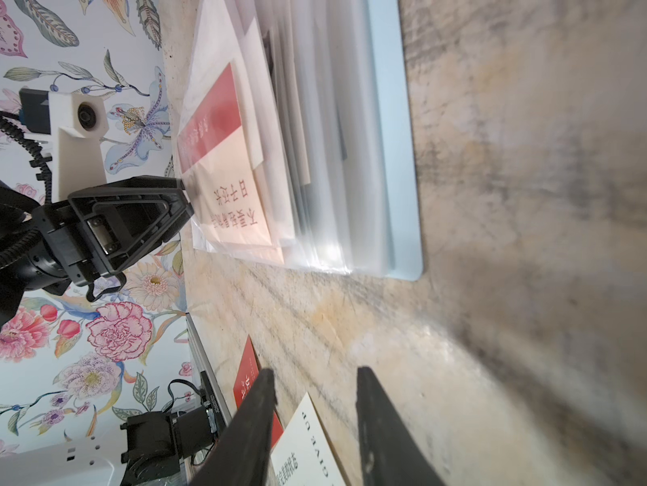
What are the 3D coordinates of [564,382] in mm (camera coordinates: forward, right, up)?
(75, 63, -34)

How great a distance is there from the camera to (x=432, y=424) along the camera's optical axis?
0.365ft

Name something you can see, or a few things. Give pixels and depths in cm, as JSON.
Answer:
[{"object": "album", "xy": [393, 126], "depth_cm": 10.4}]

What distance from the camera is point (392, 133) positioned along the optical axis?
10.4 centimetres

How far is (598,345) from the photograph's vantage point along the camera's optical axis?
68 millimetres

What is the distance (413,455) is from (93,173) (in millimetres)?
293

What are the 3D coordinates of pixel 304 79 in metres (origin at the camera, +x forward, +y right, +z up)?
(0.119, -0.009, 0.068)

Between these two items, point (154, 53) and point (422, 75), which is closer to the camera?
point (422, 75)

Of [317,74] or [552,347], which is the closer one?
[552,347]

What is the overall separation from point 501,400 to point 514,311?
28 millimetres

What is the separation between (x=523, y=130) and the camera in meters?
0.073

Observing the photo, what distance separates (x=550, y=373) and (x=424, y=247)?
47 mm

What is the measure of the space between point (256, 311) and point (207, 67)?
0.190 metres

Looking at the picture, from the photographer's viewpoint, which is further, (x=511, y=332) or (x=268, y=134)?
(x=268, y=134)

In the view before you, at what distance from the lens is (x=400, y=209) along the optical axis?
0.107m

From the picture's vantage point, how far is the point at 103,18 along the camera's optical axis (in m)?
0.515

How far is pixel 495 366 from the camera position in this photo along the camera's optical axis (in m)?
0.088

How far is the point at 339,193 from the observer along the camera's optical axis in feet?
0.403
